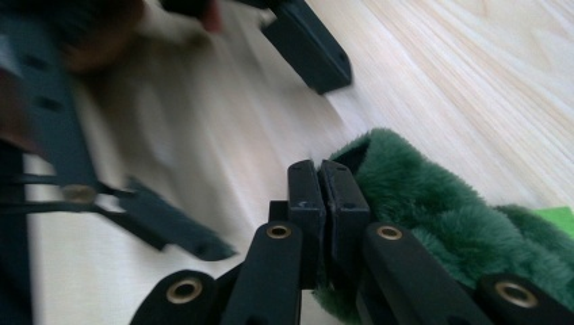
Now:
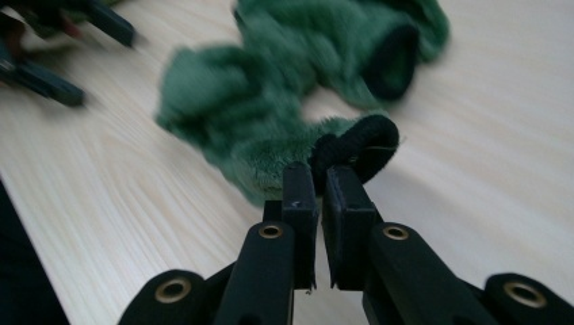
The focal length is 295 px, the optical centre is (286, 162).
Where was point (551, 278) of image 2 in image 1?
out of view
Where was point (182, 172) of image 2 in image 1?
out of view
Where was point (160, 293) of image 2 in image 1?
on the gripper
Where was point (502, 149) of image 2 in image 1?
out of view
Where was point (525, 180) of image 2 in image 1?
out of view
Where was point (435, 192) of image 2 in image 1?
out of view
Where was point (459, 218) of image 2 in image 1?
out of view
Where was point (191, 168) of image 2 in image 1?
out of view
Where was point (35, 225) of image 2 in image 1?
out of view
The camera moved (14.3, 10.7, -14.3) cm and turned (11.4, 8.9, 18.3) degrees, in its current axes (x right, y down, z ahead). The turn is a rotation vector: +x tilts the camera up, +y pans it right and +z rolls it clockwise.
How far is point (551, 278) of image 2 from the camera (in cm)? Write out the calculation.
In image 1: out of view, so can't triangulate
Estimated depth ≈ 14.0 cm
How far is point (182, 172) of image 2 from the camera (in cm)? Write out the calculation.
In image 1: out of view, so can't triangulate
Estimated depth ≈ 19.8 cm
